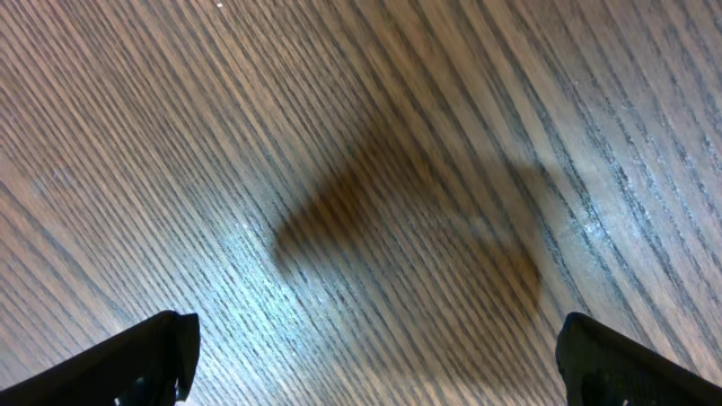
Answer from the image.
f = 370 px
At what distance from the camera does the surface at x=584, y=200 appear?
approx. 10.3 cm
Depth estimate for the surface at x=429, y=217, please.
approx. 11.1 cm
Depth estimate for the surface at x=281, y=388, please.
approx. 13.4 cm
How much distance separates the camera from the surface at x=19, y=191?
approx. 13.2 cm
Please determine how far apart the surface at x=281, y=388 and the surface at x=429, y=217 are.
approx. 8.4 cm
